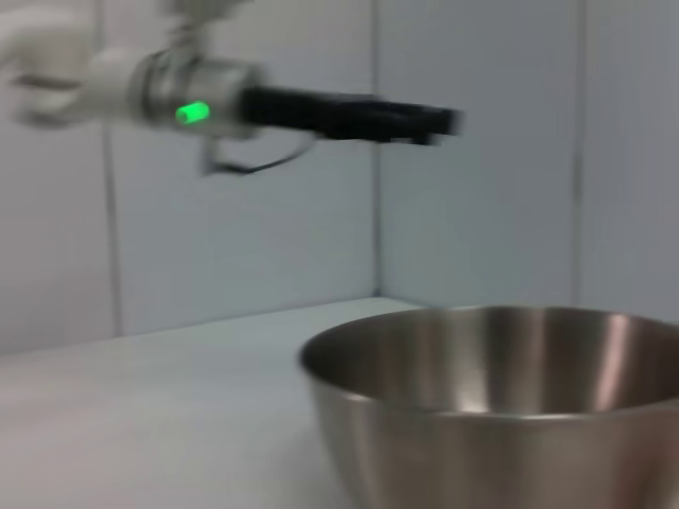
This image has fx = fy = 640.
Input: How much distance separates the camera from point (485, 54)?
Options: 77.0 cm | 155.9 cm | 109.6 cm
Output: 77.0 cm
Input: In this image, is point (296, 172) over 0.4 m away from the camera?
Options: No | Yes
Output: Yes
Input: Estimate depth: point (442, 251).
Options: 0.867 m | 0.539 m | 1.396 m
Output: 0.867 m
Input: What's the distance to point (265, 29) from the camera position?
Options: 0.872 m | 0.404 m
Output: 0.872 m
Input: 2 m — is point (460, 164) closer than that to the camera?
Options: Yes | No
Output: Yes
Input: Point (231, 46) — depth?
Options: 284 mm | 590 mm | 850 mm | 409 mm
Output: 850 mm
